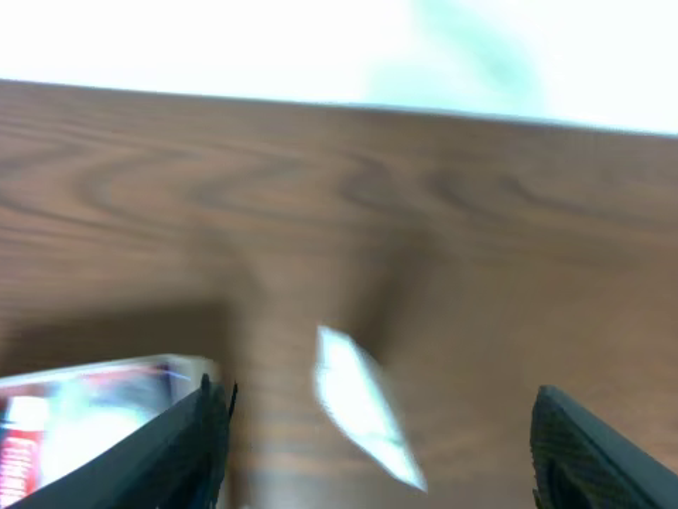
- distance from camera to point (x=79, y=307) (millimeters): 416
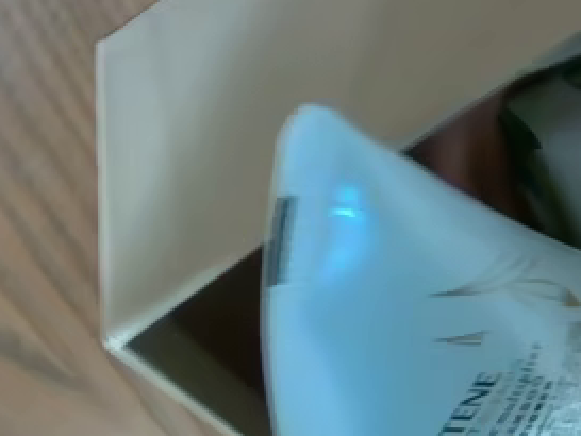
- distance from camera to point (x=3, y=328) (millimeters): 195
